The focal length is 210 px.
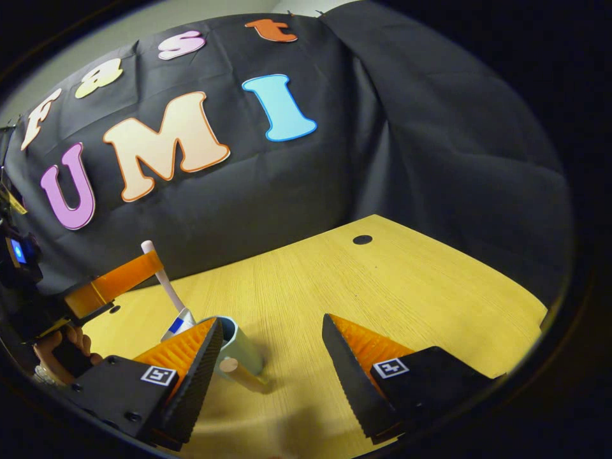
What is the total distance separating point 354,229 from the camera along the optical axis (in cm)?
61.5

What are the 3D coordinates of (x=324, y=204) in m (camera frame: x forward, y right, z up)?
(0.645, 0.061, 0.090)

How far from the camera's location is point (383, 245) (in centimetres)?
47.0

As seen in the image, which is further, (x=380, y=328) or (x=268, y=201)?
(x=268, y=201)

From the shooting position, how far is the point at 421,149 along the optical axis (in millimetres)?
578

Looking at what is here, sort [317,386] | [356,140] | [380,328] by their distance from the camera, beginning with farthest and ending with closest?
[356,140] → [380,328] → [317,386]

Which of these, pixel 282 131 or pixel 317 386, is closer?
pixel 317 386

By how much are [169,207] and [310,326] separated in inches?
19.62

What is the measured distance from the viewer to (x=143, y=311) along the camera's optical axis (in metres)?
0.380

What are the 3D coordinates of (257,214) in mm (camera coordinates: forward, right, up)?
(579, -138, 50)

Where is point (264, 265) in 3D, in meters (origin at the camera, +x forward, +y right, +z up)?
(0.531, -0.110, -0.110)

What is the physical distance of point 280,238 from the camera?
627 millimetres

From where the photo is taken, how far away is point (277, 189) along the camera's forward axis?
576 millimetres

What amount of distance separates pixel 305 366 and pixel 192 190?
1.755 ft

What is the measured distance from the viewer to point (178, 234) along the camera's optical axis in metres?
0.509

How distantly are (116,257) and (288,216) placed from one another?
595 mm

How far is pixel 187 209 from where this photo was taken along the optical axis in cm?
49.9

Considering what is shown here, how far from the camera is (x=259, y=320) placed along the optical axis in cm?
32.7

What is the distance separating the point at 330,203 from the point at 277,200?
0.175 m

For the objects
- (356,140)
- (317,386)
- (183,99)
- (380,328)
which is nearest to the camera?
(317,386)

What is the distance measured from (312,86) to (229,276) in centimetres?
71.3

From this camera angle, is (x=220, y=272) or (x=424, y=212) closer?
(x=220, y=272)

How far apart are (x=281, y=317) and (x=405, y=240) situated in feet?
1.148
